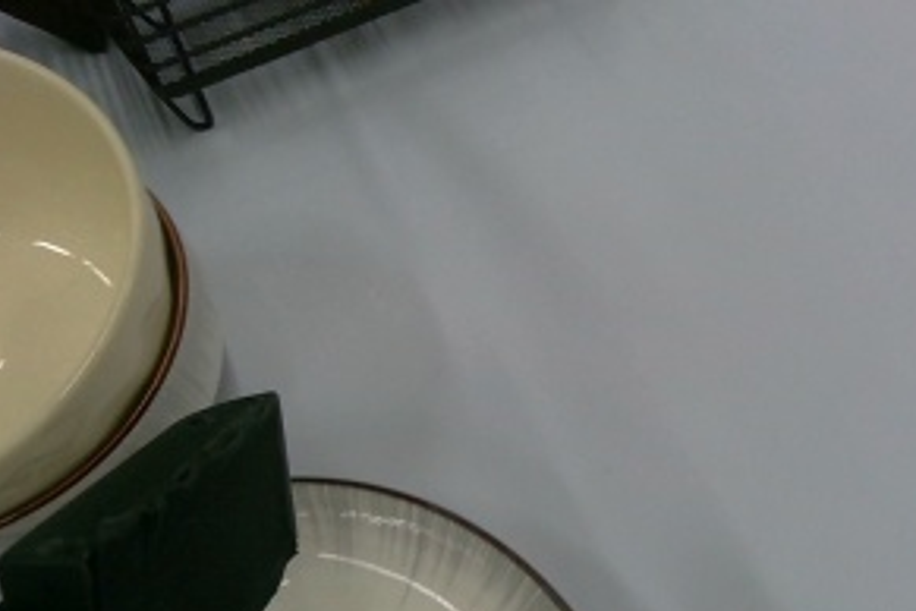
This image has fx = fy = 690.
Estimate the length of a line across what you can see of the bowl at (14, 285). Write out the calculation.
True size ≈ 10.4 cm
Edges: (37, 64), (37, 508)
Size in pixels = 508 − 64 = 444 px
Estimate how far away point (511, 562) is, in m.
0.173
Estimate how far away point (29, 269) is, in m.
0.198
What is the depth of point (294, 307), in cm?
24.5
